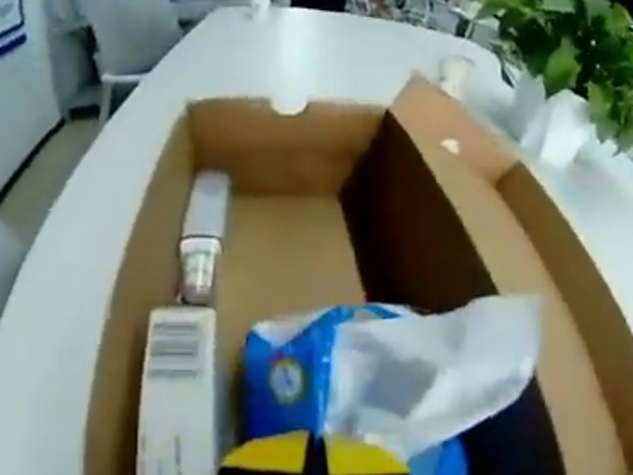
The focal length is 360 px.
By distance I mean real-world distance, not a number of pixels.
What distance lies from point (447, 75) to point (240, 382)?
61.2cm

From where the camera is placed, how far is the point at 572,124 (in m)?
0.44

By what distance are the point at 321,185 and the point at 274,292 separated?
0.372 feet

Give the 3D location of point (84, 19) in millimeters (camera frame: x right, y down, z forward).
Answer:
(-1448, -1416, 1585)

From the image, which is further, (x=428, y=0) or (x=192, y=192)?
(x=428, y=0)

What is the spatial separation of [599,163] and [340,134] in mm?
674

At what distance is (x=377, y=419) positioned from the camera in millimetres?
105

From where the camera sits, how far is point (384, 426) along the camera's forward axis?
102mm

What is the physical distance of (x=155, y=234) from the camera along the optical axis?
0.17 meters

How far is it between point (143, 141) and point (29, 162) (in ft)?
6.36

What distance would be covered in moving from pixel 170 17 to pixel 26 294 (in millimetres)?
1388

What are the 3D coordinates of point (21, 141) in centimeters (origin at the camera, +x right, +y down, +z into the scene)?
(-163.4, -57.8, 143.4)

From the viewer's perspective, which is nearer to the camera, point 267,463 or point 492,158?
point 267,463

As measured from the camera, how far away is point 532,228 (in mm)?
283

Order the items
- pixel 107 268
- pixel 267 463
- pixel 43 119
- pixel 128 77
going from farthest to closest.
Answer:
1. pixel 43 119
2. pixel 128 77
3. pixel 107 268
4. pixel 267 463

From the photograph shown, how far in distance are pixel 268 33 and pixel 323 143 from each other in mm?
718

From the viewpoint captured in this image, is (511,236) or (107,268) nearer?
(107,268)

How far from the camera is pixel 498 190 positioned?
0.33m

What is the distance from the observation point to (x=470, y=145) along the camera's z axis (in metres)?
0.30

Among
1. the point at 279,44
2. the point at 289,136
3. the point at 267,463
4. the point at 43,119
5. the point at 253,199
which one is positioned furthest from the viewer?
the point at 43,119

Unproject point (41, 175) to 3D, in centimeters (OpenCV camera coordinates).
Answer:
(-148.0, -37.1, 149.6)

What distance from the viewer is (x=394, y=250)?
234 millimetres

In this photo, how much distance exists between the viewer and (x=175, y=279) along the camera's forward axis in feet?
0.66
